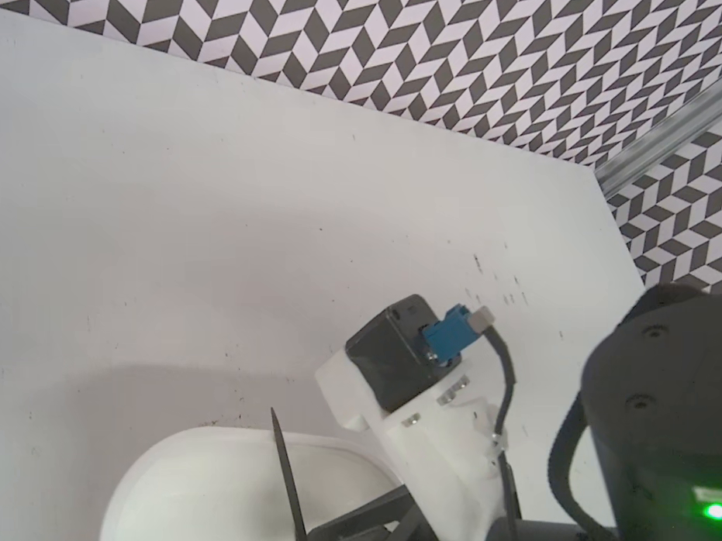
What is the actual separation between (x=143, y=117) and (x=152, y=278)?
138 mm

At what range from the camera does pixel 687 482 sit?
0.378 ft

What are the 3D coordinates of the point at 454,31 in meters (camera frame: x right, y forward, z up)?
(0.086, 0.561, 0.217)

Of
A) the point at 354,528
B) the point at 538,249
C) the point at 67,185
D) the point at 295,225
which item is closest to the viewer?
the point at 354,528

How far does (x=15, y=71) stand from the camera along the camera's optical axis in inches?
13.68

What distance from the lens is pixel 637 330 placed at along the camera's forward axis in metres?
0.133

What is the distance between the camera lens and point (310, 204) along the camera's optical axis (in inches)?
18.42

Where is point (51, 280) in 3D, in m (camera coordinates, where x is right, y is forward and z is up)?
(-0.188, 0.291, -0.006)

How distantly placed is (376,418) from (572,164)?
72.9cm

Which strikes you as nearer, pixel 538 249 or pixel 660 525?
pixel 660 525

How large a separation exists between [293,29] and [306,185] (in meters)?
0.132

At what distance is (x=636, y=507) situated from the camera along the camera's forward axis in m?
0.127

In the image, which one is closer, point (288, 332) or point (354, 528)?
point (354, 528)

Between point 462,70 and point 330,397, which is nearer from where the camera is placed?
point 330,397

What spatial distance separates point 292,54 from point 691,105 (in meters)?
0.575

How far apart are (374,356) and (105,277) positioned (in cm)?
20.7

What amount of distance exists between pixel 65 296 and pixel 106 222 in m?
0.063

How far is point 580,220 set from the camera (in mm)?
769

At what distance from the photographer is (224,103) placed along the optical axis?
18.17 inches

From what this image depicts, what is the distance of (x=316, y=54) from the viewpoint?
51.8cm

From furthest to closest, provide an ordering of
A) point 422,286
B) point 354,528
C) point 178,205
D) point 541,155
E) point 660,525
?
point 541,155 > point 422,286 > point 178,205 > point 354,528 > point 660,525

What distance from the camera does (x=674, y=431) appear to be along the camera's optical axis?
116 millimetres

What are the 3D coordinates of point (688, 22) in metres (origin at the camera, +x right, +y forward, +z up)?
(0.344, 0.667, 0.249)
